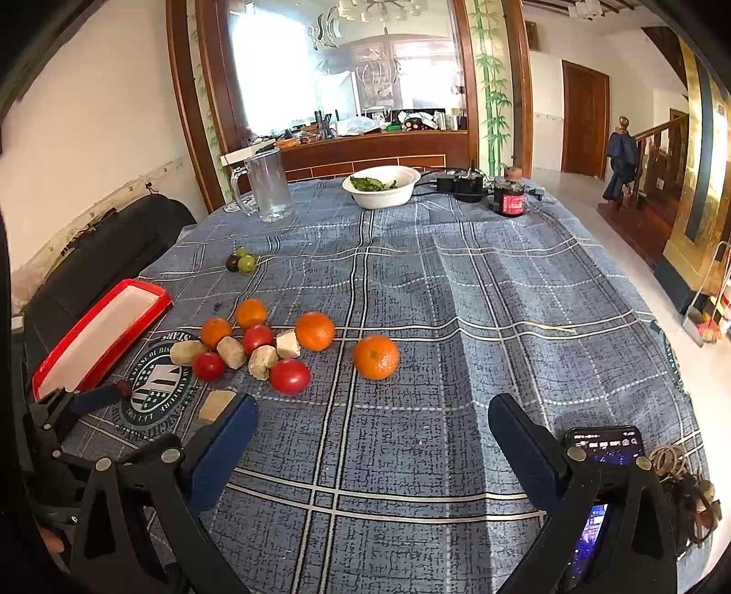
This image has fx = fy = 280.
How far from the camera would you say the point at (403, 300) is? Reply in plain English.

Maybe 293 millimeters.

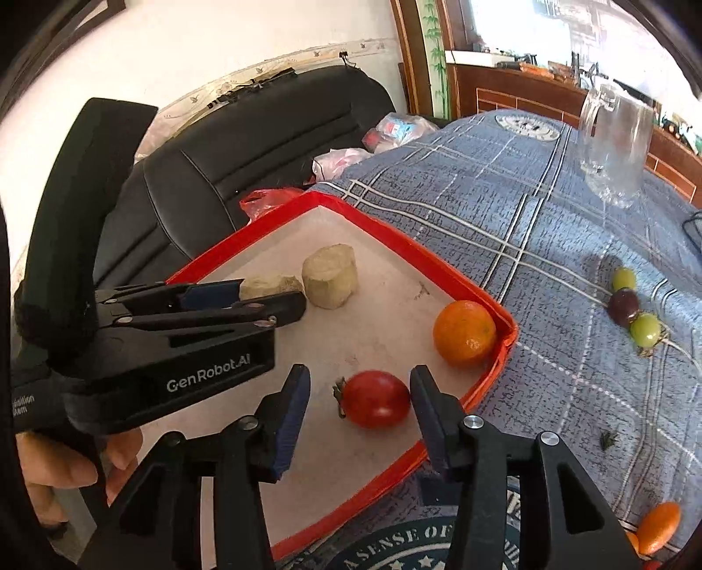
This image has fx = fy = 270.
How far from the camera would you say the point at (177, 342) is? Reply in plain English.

Maybe 74 millimeters.

